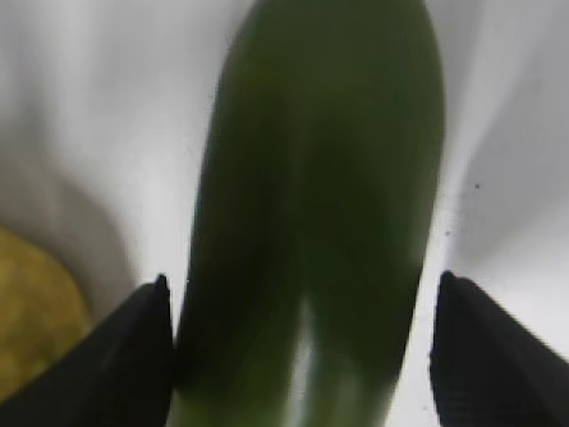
Depth comparison between the surface at (559, 113) and the surface at (104, 311): which is farther?
Answer: The surface at (104, 311)
How far does the surface at (104, 311) sit from the surface at (546, 110)? Say it as you would aloud.
Answer: Eleven centimetres
quick q: the surface at (200, 45) farther from cam than the surface at (267, 386)?
Answer: Yes
20 centimetres — is the surface at (261, 230) closer than that to the camera?
Answer: Yes
camera to the surface at (530, 138) distance pls
Say it as you would aloud.
Answer: Twelve centimetres
Length of the straight line joining the surface at (530, 138) and the surface at (267, 386)? Say it as you would aloud.
Answer: Seven centimetres
From the viewpoint of this shot, is the surface at (546, 110) under 26 centimetres away?
Answer: Yes
What distance is there between the surface at (559, 113) and the surface at (261, 230)? Say it as you would aloud.
Answer: Six centimetres
